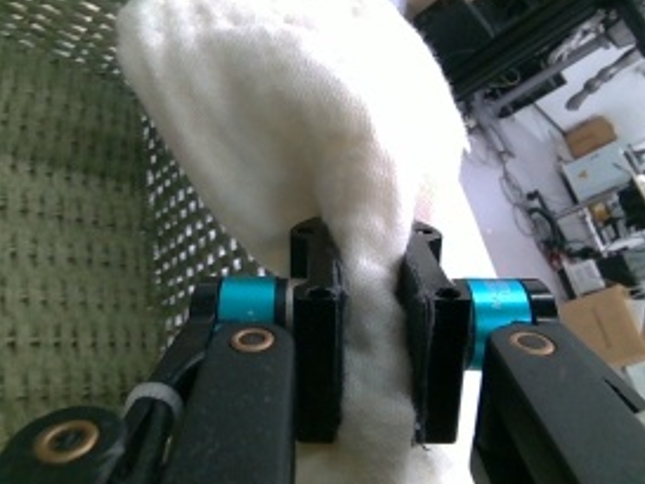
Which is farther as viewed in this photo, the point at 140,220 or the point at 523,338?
the point at 140,220

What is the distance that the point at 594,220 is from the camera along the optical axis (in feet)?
13.40

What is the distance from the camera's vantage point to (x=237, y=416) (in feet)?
0.19

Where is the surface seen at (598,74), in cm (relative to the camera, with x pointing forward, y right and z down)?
(403.7, 216.9, -132.0)

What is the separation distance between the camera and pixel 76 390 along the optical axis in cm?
25.8

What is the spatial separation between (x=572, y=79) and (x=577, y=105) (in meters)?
0.26

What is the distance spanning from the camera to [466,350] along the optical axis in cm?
8.2

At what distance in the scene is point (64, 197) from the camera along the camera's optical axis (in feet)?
0.97

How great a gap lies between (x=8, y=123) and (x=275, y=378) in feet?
0.98

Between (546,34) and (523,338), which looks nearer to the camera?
(523,338)

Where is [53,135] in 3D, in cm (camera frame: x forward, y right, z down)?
(30.8, -16.5, -6.5)

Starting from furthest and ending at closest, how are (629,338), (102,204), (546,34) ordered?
(629,338) → (546,34) → (102,204)

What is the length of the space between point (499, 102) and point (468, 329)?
4.23 metres

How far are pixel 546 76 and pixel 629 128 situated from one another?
106.9 cm

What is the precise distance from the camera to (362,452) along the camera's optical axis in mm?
86

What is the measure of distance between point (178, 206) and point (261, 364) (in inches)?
10.40

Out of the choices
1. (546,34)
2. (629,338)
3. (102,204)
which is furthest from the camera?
(629,338)

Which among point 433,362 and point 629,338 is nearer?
point 433,362

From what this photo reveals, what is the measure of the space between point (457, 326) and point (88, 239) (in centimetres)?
26.9

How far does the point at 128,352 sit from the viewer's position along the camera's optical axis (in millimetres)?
286

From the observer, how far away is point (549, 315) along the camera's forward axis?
81 millimetres

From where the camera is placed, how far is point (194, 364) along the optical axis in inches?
2.90

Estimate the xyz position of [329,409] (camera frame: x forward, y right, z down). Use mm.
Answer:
(84, 1, 27)
